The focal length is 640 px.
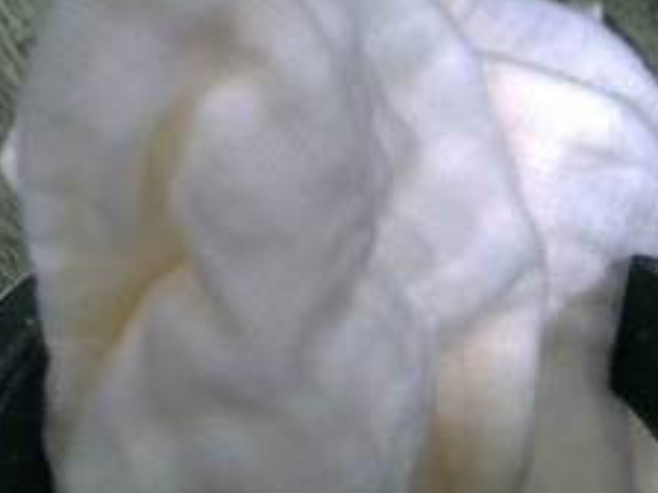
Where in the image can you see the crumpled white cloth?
[336,280]

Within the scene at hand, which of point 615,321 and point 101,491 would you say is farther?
point 615,321

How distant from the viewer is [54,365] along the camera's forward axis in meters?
0.077

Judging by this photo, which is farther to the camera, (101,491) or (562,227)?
(562,227)

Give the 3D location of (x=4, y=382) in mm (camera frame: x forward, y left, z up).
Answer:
(66, 34, -14)

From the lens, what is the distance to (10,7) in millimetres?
138

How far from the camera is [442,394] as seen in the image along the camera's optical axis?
93 mm

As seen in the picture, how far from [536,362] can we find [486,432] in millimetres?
13

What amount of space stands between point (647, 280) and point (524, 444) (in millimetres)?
29

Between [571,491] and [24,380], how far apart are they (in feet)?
0.256

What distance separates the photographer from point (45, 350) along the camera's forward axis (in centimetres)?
7.6

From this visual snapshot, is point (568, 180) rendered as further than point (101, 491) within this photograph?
Yes

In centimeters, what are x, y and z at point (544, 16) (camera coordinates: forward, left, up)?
(10.9, -3.6, 3.9)

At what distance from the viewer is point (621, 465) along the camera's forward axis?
0.323 ft

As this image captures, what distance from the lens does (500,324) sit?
94 mm

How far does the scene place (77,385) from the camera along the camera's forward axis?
79 mm

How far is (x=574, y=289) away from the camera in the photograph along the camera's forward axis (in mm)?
99
